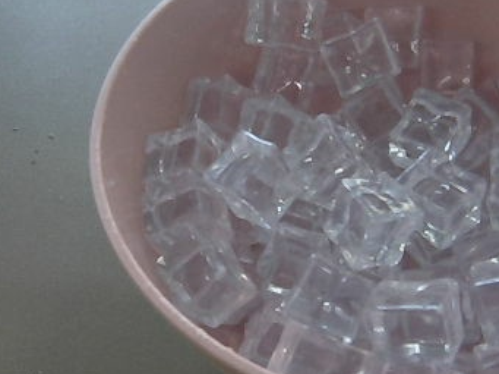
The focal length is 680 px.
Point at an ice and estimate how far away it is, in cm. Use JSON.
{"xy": [359, 59], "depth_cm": 26.2}
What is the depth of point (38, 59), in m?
0.385
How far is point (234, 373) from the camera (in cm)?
16.8
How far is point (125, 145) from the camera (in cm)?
21.8
